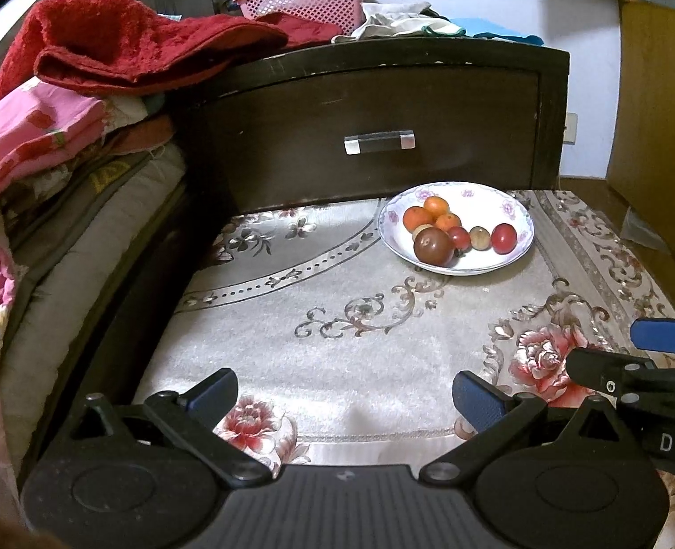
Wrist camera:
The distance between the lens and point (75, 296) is 0.234 metres.
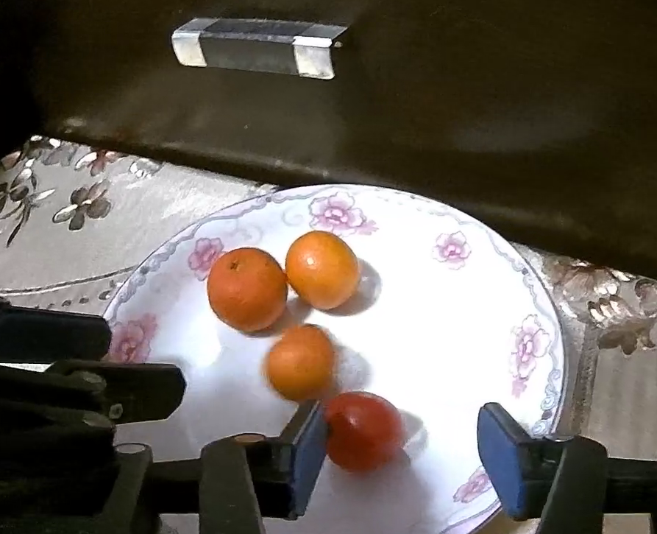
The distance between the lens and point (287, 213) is 0.259 metres.
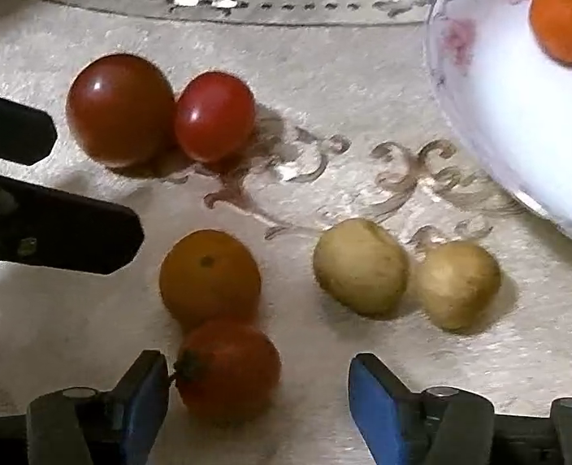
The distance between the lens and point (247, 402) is 0.132 metres.
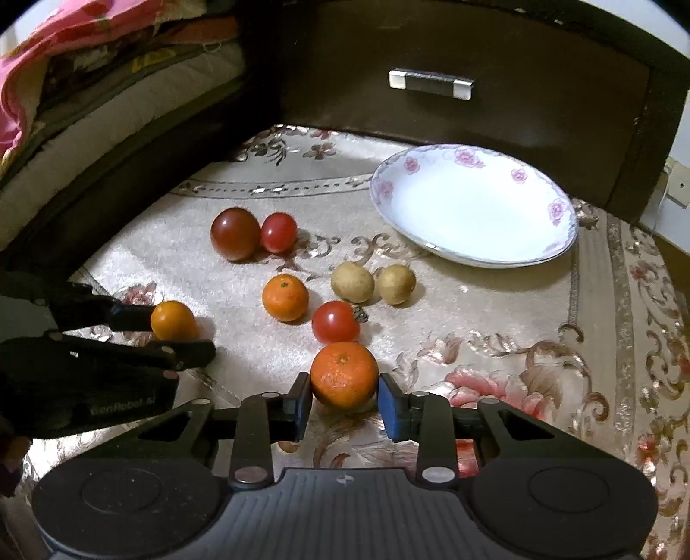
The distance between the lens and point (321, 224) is 0.271 metres.
